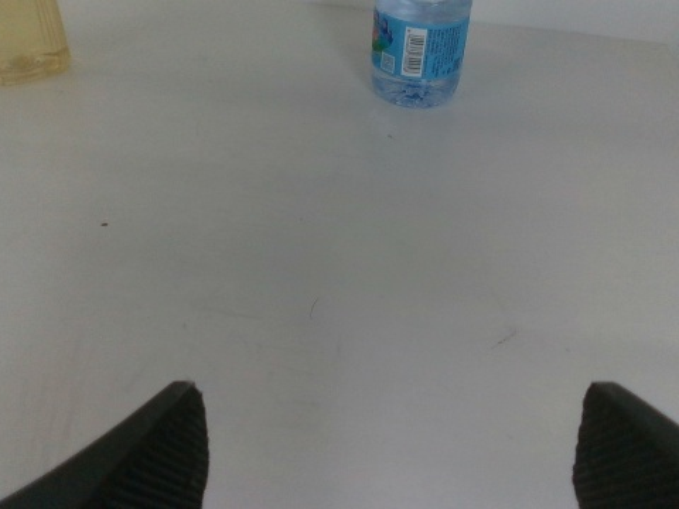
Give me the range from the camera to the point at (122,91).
about 18.2in
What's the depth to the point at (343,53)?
about 20.9in
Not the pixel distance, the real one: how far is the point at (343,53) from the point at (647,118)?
about 9.6in
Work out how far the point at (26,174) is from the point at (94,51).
about 6.5in
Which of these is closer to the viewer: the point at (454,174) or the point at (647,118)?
the point at (454,174)
